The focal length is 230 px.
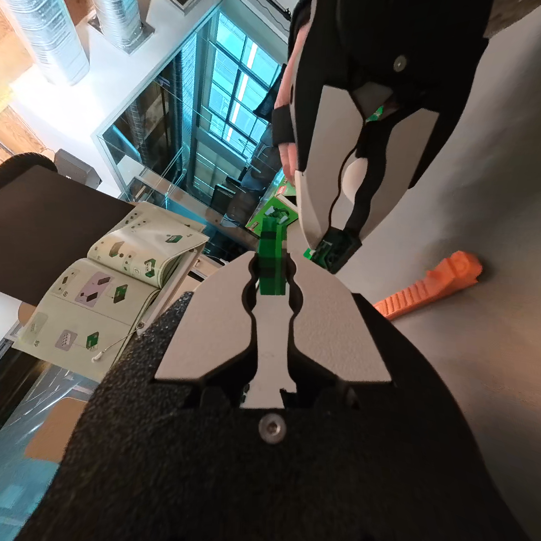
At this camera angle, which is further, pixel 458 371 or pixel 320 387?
pixel 458 371

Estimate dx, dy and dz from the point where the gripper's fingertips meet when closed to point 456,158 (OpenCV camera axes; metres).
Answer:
(0.150, -0.082, 0.040)

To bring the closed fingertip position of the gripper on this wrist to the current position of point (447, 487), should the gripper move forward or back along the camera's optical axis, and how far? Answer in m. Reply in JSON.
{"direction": "back", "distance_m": 0.102}

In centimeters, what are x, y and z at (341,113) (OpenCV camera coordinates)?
(3.7, -8.1, 11.7)

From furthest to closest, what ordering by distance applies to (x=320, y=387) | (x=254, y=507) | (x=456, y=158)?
(x=456, y=158)
(x=320, y=387)
(x=254, y=507)

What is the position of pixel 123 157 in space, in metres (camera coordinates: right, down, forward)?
(-2.069, -1.590, 3.189)

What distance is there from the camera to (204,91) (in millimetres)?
4768

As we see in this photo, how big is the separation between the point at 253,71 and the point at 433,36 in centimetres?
540.4

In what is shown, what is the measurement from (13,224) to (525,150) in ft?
2.55

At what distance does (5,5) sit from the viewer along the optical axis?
1669 mm

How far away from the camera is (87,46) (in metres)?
2.42

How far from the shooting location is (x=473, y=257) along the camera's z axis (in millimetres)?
122

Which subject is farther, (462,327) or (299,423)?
(462,327)

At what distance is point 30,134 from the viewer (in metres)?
2.90

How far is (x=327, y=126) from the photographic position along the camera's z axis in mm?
119

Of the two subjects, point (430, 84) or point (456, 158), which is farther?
point (456, 158)

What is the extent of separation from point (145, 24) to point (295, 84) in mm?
4059

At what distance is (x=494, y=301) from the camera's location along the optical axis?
0.11m

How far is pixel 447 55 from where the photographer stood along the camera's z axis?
109 millimetres

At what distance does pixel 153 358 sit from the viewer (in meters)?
0.07

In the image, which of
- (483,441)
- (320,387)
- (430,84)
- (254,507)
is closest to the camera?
(254,507)

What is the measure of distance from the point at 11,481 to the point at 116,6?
5596mm

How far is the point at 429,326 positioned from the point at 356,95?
14.0 cm

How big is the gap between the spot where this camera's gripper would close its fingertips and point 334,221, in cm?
21.9

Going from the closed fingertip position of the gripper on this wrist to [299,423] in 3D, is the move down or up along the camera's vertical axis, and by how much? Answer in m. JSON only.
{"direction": "down", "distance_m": 0.043}

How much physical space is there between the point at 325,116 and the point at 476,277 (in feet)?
0.39

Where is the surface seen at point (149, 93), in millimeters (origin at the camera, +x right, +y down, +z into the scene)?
(-2026, -2967, 3809)
